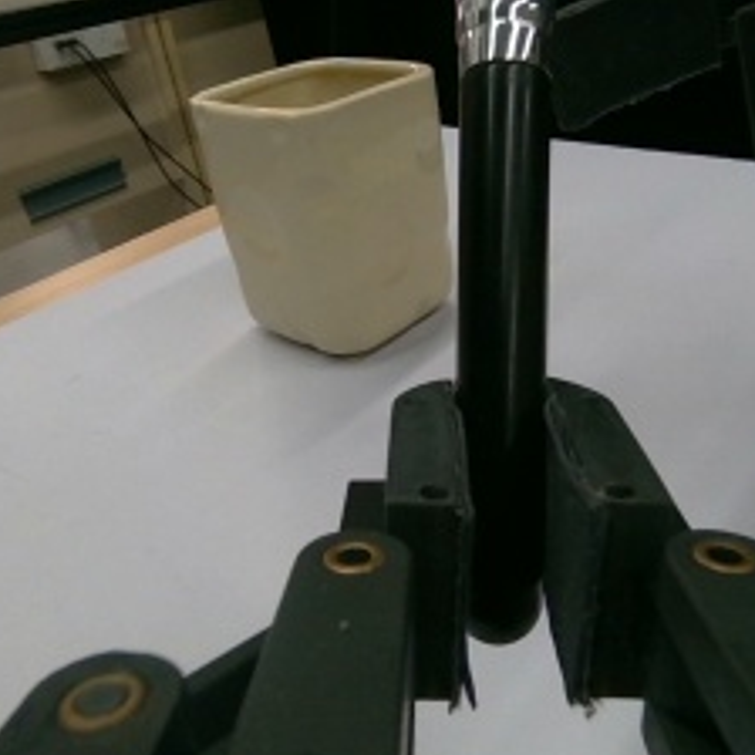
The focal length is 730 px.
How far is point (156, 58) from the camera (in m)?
1.418
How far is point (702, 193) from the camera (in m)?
0.435
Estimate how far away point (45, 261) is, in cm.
194.2
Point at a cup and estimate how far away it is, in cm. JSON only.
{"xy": [318, 129], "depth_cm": 26.2}
